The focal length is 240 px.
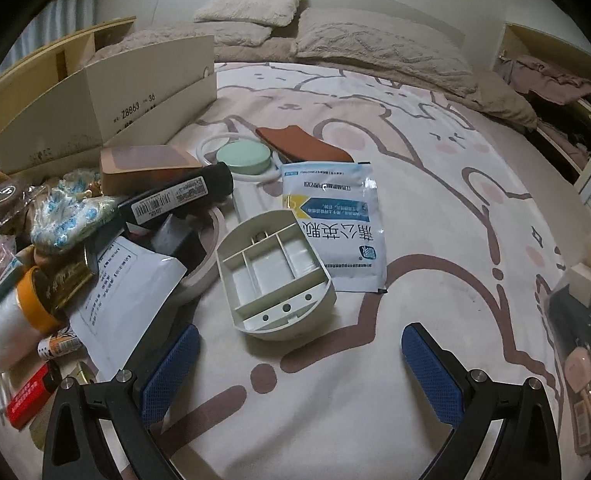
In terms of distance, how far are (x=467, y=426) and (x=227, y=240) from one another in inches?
5.16

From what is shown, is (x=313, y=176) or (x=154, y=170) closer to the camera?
(x=154, y=170)

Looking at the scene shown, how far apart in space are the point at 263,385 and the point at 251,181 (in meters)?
0.146

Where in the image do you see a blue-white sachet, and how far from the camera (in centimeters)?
(339, 226), 14.8 centimeters

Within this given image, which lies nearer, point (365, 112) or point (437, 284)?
point (437, 284)

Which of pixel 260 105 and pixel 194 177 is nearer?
pixel 194 177

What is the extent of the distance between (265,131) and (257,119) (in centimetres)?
7.6

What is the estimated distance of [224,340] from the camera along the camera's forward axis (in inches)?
4.14

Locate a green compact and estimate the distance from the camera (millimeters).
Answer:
[244,158], 197 millimeters

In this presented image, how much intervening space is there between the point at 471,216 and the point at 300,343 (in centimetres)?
20.7

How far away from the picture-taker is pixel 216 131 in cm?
24.6

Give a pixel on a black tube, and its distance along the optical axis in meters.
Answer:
(180, 195), 0.134 meters

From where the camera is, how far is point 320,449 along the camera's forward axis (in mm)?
73

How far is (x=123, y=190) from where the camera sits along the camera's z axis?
0.383 feet

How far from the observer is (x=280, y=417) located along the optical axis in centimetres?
8.2

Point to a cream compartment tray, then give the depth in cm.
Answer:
(277,272), 11.6 cm

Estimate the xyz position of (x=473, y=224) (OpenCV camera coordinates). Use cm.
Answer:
(16.9, -1.8, 18.2)

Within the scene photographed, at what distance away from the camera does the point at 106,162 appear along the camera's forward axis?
0.115 m

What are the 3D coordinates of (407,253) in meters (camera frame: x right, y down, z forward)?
(0.077, 0.009, 0.151)

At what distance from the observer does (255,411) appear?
3.29 inches

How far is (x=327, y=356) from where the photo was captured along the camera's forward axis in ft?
0.339
